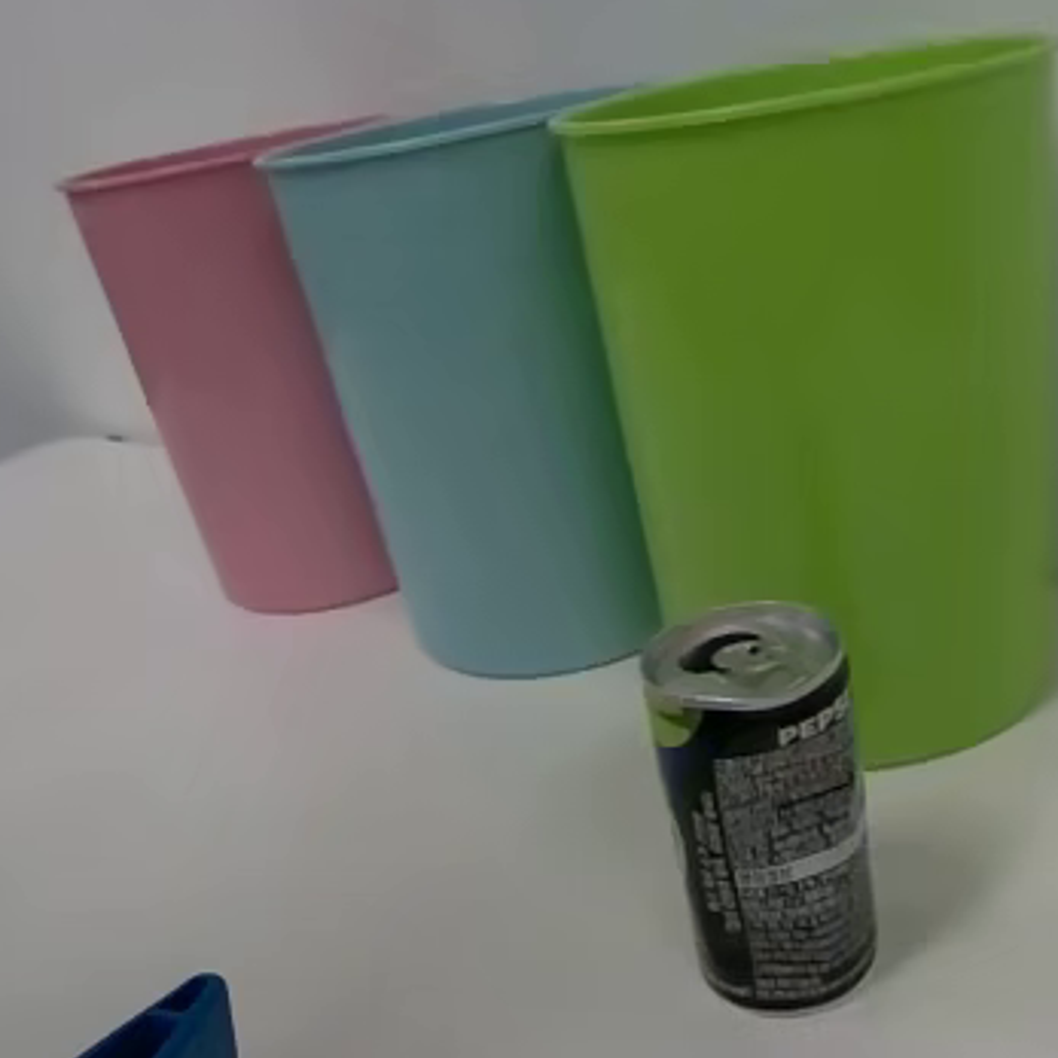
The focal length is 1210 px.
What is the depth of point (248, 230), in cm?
53.8
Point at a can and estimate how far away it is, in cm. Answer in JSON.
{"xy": [766, 809], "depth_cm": 30.0}
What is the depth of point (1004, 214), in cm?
35.5
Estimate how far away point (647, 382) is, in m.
0.396
